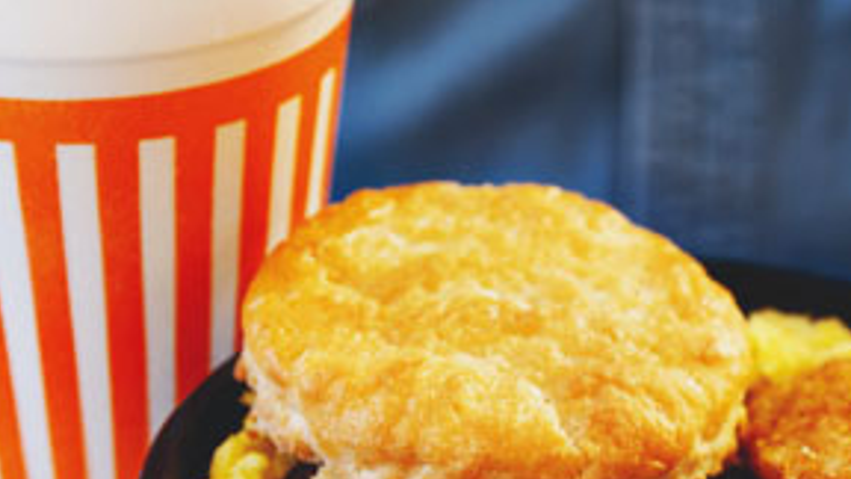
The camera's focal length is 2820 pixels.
In camera coordinates, the breakfast biscuit at pixel column 494, row 356 has a depth of 48.0cm.
The camera is separated from pixel column 146, row 397 by 54.1cm.
The depth of pixel column 397, row 447 is 46.6cm.
The direct distance between pixel column 353, row 229 and the breakfast biscuit at pixel column 494, row 356 works out to 4.6cm.
The range from the camera to pixel column 353, row 229 is 50.8cm.
